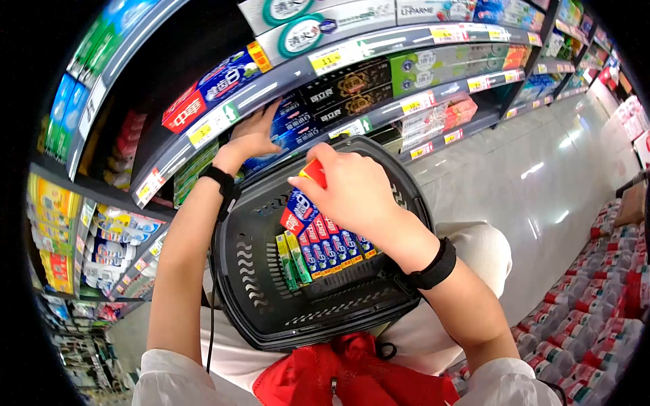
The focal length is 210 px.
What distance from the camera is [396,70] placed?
33.6 centimetres

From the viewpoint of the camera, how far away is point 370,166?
0.211 m

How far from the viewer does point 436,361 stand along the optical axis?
0.885 feet

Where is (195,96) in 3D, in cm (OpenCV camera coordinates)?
(-21.5, -17.6, 20.6)

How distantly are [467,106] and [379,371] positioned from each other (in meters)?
0.811

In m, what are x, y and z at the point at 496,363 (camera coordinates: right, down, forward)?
(0.168, 0.161, 0.140)

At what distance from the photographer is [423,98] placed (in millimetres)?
419

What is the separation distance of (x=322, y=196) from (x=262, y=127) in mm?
231

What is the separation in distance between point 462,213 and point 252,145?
2.383 ft

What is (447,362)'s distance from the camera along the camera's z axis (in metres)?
0.270

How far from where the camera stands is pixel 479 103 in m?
0.636

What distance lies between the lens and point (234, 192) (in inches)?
12.79

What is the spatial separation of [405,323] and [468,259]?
0.160m

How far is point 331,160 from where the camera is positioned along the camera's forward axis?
20.5 centimetres

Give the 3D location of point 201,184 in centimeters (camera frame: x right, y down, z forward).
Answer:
(-19.9, -4.6, 23.9)

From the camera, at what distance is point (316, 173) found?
21.9 cm
